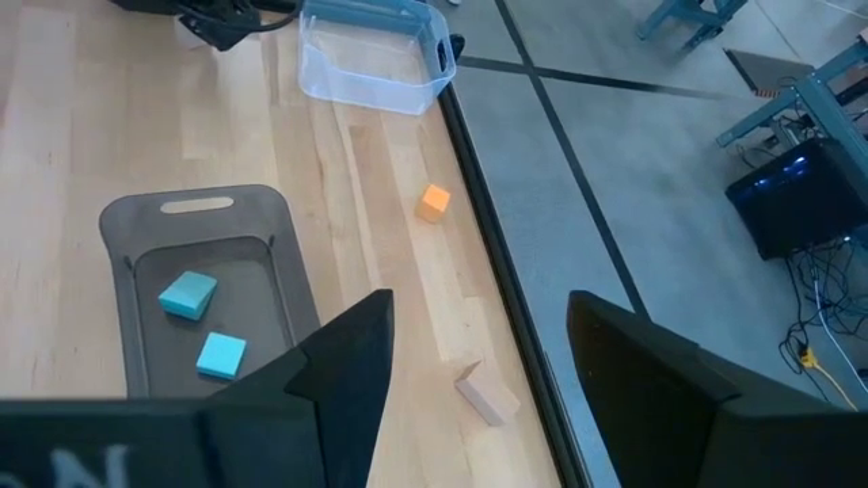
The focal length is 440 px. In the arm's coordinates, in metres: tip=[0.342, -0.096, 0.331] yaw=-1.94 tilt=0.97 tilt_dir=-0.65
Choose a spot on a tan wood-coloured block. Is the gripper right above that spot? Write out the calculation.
Tan wood-coloured block: pixel (480, 385)
Where the gripper would land: (293, 455)
Offset right in the image ≈ 0.172 m
Offset up in the image ≈ 0.071 m
Image right, in the arm's axes = (cos(yaw), sin(yaw)) = (cos(-1.94), sin(-1.94)) = (-0.361, -0.933)
Image up, in the arm's axes = (-sin(yaw), cos(yaw)) = (0.933, -0.361)
Move = offset right · image right + offset up · image up = 0.172 · (-0.361, -0.933) + 0.071 · (0.933, -0.361) = (0.004, -0.186) m
Target = tip + move = (0.342, -0.096) + (0.004, -0.186) = (0.346, -0.282) m
Length of the move = √(0.004² + (-0.186)²) = 0.186 m
Lined up (within 0.02 m)? 0.186 ≥ 0.02, so no
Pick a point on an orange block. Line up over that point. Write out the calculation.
Orange block: pixel (431, 205)
Where the gripper would land: (293, 455)
Offset right in the image ≈ 0.110 m
Offset up in the image ≈ 0.274 m
Image right, in the arm's axes = (cos(yaw), sin(yaw)) = (cos(-1.94), sin(-1.94)) = (-0.361, -0.933)
Image up, in the arm's axes = (-sin(yaw), cos(yaw)) = (0.933, -0.361)
Move = offset right · image right + offset up · image up = 0.110 · (-0.361, -0.933) + 0.274 · (0.933, -0.361) = (0.216, -0.202) m
Target = tip + move = (0.342, -0.096) + (0.216, -0.202) = (0.558, -0.298) m
Length of the move = √(0.216² + (-0.202)²) = 0.296 m
Lined up before the move (within 0.02 m)? 0.296 ≥ 0.02, so no
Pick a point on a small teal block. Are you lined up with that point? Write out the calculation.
Small teal block: pixel (185, 298)
Where the gripper would land: (293, 455)
Offset right in the image ≈ -0.114 m
Offset up in the image ≈ 0.110 m
Image right, in the arm's axes = (cos(yaw), sin(yaw)) = (cos(-1.94), sin(-1.94)) = (-0.361, -0.933)
Image up, in the arm's axes = (-sin(yaw), cos(yaw)) = (0.933, -0.361)
Move = offset right · image right + offset up · image up = -0.114 · (-0.361, -0.933) + 0.110 · (0.933, -0.361) = (0.144, 0.067) m
Target = tip + move = (0.342, -0.096) + (0.144, 0.067) = (0.486, -0.029) m
Length of the move = √(0.144² + 0.067²) = 0.159 m
Lined up (within 0.02 m)? 0.159 ≥ 0.02, so no
